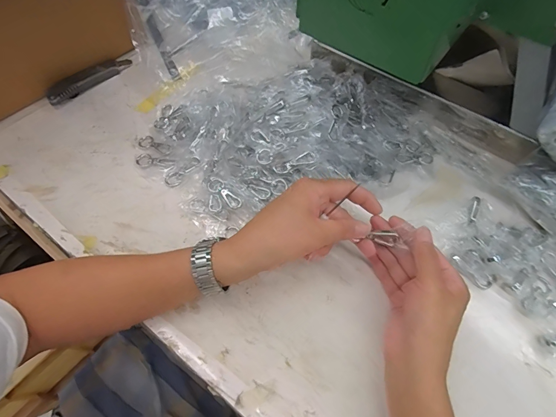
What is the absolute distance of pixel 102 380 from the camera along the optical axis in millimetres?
405

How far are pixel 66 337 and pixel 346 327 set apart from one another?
29.3 cm

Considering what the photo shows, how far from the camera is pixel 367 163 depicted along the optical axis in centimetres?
47.7

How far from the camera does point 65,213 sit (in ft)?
1.470

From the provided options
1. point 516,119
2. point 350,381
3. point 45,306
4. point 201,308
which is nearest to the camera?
point 45,306

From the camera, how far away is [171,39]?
0.547 m

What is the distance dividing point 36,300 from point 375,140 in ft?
1.452

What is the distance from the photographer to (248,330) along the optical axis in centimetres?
38.2

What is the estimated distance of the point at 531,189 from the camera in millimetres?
408

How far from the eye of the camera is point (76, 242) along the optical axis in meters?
0.430

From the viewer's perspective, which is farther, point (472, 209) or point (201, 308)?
point (472, 209)

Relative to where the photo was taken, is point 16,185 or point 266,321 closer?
point 266,321

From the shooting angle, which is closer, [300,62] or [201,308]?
[201,308]

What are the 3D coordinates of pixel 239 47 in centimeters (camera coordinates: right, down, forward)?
(-6.4, -26.8, 56.1)

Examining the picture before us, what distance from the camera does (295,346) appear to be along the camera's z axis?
372 millimetres

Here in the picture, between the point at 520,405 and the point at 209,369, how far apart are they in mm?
321

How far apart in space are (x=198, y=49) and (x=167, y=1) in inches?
3.24

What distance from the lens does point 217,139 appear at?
19.08 inches

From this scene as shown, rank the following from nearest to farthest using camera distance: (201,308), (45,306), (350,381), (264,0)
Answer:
(45,306)
(350,381)
(201,308)
(264,0)

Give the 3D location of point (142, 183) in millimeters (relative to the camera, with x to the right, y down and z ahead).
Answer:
(-190, -36, 472)

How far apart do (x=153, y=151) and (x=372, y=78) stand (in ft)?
1.167

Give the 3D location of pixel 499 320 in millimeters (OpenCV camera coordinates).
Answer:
(253, 128, 386)

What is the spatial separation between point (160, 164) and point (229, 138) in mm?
106
